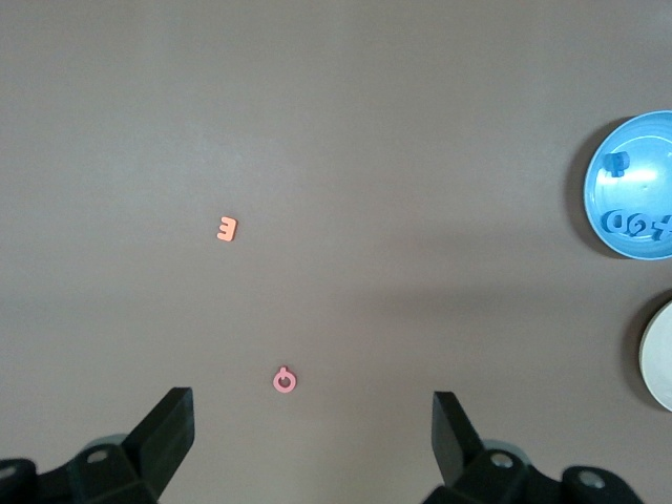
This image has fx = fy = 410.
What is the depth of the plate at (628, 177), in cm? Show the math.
Real span ≈ 18.3 cm
Opposite edges: (627, 121), (627, 256)
Apparent span = 256 − 121 = 135 px
Distance from the camera = focal length × real span / apparent span = 410 × 18.3 / 135 = 55.6 cm
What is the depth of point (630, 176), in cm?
56.1
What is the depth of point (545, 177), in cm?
56.6
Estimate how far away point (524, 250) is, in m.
0.580
